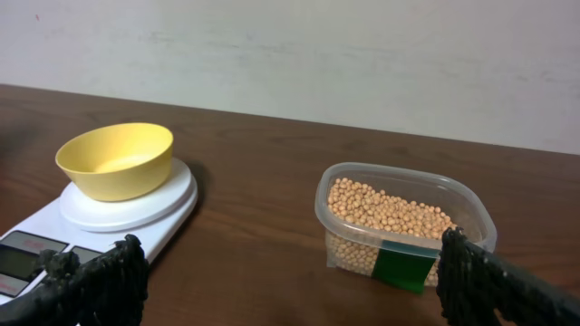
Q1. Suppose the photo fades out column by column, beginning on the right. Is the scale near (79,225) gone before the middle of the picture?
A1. No

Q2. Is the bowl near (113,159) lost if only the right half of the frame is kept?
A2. Yes

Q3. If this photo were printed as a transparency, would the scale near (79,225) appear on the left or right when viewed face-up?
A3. Left

